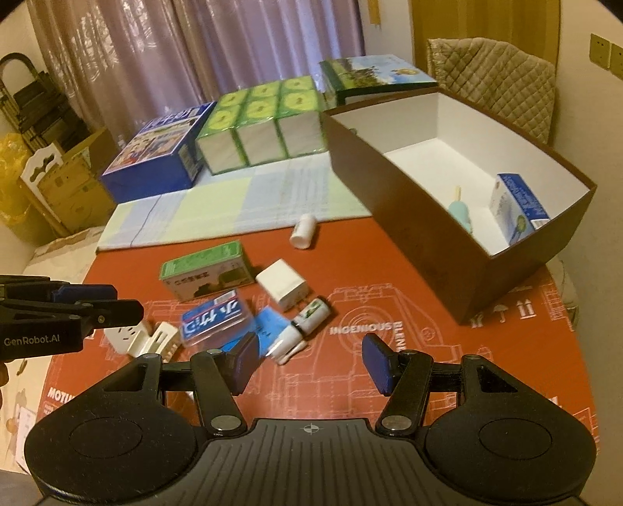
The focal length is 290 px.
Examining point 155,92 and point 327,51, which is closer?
point 327,51

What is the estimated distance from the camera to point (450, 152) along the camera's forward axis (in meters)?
0.472

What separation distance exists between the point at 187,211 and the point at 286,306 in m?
0.303

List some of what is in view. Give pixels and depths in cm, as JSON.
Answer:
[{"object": "white socket adapter", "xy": [136, 339], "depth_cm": 30.2}]

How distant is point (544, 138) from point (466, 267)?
774 millimetres

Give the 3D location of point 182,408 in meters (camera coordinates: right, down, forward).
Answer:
(-0.128, 0.139, 0.250)

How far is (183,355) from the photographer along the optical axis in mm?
322

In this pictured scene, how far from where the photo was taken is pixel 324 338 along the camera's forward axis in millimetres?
309

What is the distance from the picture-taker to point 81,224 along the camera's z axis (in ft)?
3.554

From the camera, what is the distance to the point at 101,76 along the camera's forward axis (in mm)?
1093

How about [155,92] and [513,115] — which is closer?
[513,115]

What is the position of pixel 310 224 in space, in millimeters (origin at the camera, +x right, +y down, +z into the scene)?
(-1, -61, 391)

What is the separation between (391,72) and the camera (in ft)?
1.545

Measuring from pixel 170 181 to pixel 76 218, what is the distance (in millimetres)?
984

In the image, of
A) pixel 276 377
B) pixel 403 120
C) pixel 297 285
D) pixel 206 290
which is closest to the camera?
pixel 276 377

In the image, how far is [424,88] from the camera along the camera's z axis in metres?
0.417

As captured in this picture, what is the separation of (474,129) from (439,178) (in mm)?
116

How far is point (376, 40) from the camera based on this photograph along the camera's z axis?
857mm
